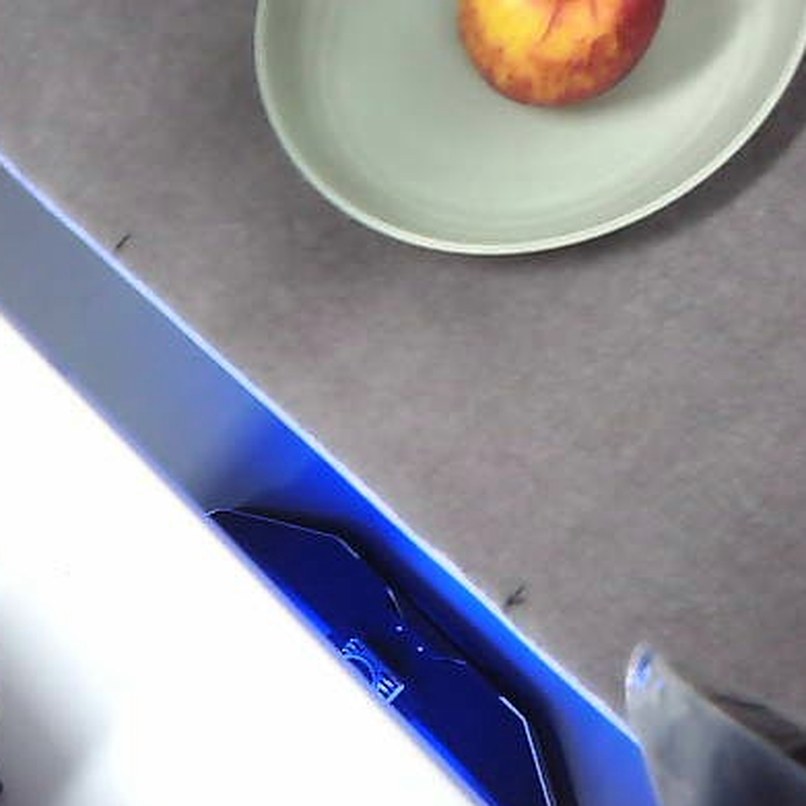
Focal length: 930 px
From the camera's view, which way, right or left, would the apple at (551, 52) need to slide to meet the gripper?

Left.

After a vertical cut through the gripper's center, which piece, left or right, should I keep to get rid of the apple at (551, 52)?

Left.

